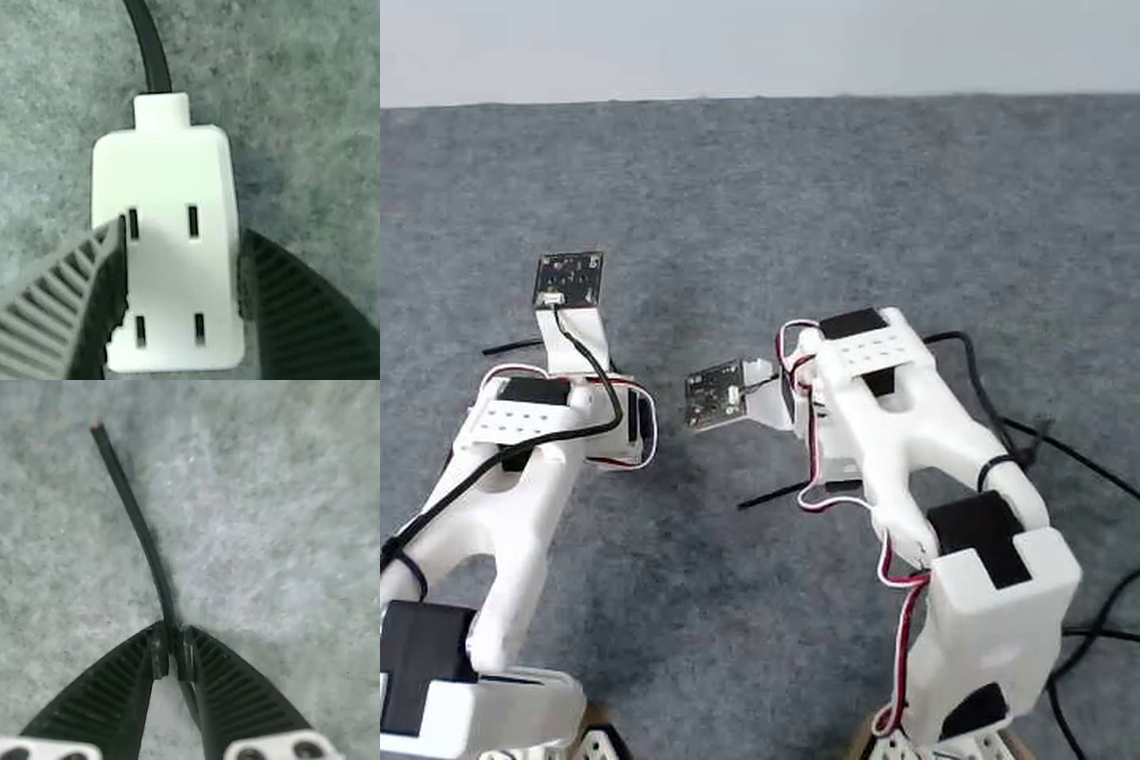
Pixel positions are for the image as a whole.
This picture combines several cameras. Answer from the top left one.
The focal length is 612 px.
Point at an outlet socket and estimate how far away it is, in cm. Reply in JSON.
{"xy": [168, 244], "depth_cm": 12.2}
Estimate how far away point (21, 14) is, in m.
0.134
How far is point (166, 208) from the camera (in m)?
0.122
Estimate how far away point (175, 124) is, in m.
0.125
